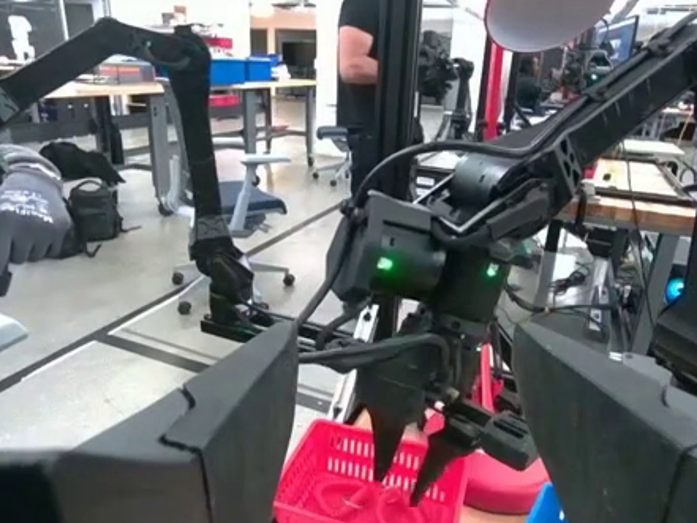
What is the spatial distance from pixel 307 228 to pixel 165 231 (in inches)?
40.02

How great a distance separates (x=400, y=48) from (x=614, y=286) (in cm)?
232.3

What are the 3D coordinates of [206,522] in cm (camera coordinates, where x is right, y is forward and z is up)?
(-1.7, 6.1, -3.1)

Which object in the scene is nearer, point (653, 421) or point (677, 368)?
point (653, 421)

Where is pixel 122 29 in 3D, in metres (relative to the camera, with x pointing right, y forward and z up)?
(-0.255, 0.582, 0.263)

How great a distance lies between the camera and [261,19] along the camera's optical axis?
16.760 ft

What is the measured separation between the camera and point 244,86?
14.749ft

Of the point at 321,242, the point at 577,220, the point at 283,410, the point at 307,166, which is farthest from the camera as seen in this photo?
the point at 307,166

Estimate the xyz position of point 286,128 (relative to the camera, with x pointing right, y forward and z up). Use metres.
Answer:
(-0.669, 5.618, 1.452)

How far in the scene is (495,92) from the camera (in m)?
0.567

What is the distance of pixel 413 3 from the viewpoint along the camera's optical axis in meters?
0.516

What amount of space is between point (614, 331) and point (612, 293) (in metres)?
0.345

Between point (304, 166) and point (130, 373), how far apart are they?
382.5cm

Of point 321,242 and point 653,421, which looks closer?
point 653,421

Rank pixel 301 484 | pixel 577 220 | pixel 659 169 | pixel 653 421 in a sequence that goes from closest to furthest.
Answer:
pixel 653 421 → pixel 301 484 → pixel 577 220 → pixel 659 169

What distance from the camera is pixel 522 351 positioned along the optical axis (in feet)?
0.331

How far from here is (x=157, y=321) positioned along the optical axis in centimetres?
251.4

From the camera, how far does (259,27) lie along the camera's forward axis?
5.128 metres

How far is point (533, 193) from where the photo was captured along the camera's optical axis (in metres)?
0.335

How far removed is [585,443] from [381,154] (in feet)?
1.683

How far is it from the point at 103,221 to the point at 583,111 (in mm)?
3601

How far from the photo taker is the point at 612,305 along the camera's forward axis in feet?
7.452

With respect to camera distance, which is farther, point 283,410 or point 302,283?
point 302,283
